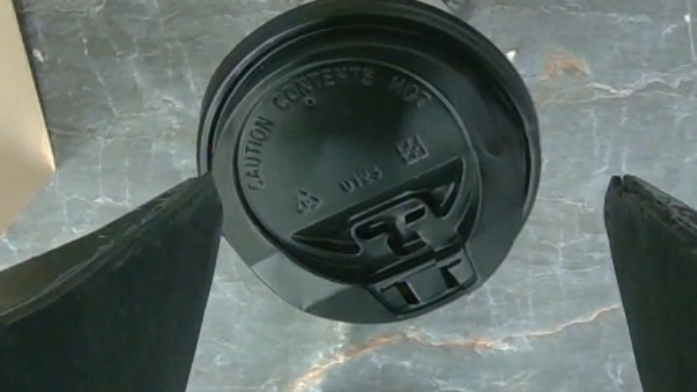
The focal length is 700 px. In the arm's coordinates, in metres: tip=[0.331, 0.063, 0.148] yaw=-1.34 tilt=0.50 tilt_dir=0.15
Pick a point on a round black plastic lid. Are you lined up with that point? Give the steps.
Round black plastic lid: pixel (367, 156)
Where the gripper would land: (408, 150)
Offset right in the picture ~ -0.010 m
Offset up in the picture ~ -0.002 m
Picture right, in the arm's axes = (cos(yaw), sin(yaw)) = (cos(-1.34), sin(-1.34)) = (0.229, -0.973)
Picture up, in the arm's axes = (-sin(yaw), cos(yaw)) = (0.973, 0.229)
Move = offset right * picture right + offset up * picture up = -0.010 * (0.229, -0.973) + (-0.002) * (0.973, 0.229) = (-0.004, 0.009) m
Goal = tip + move = (0.331, 0.063) + (-0.004, 0.009) = (0.327, 0.072) m
Length of the move = sqrt((-0.004)**2 + 0.009**2) = 0.010 m
Lined up (within 0.02 m)? 0.010 < 0.02, so yes
